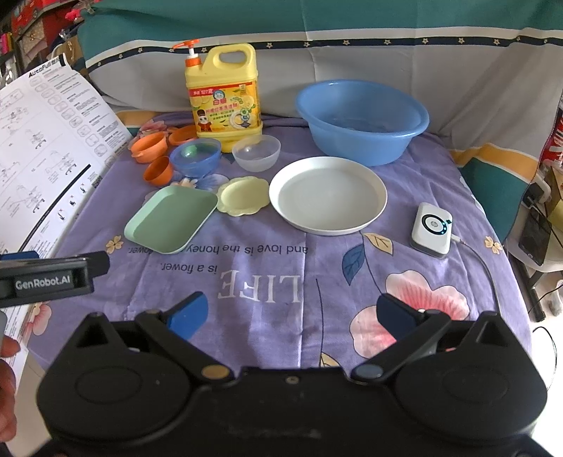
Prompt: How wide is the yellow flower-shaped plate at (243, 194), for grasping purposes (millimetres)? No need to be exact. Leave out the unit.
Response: 87

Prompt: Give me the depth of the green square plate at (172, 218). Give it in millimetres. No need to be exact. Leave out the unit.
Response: 411

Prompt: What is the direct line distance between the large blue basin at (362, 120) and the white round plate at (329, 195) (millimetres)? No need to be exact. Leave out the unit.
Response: 296

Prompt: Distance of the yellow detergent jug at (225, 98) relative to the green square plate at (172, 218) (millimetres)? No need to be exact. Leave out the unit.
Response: 263

